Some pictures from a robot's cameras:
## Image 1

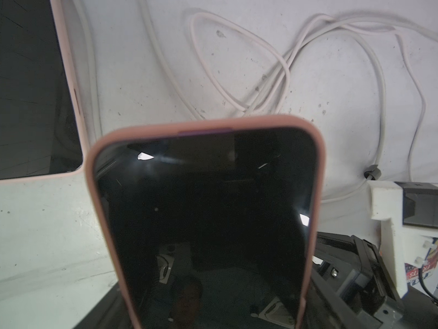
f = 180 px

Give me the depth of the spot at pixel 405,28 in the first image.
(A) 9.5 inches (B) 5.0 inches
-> (A)
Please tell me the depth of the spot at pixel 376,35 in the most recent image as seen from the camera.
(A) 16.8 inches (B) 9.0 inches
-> (B)
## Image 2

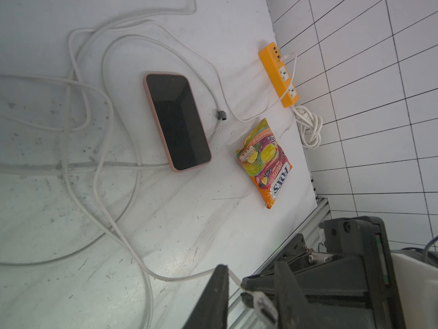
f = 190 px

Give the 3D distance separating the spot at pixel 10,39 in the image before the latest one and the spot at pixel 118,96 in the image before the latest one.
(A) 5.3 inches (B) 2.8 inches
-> (B)
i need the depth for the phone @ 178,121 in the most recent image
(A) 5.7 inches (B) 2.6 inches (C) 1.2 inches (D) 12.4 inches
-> (D)
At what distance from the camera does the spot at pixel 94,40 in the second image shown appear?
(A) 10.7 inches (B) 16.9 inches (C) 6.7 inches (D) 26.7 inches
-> (A)
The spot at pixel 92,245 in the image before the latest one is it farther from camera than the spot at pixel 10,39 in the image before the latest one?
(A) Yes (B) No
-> (A)
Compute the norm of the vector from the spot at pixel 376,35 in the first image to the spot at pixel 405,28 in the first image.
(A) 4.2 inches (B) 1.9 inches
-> (B)
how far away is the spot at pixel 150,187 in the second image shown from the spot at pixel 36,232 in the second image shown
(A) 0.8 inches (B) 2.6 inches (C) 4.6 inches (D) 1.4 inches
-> (C)
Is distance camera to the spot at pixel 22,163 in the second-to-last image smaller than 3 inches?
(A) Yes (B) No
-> (B)
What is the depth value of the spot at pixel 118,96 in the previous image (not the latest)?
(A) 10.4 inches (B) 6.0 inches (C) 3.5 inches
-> (B)
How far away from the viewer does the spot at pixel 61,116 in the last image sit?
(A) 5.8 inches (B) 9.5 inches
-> (B)
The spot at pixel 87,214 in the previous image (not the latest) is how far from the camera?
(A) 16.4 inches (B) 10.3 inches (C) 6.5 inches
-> (C)
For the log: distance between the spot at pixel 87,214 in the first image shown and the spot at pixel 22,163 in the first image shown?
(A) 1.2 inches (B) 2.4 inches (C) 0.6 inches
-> (B)
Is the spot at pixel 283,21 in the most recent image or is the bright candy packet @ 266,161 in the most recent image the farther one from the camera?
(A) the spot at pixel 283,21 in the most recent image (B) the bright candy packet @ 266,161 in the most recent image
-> (A)
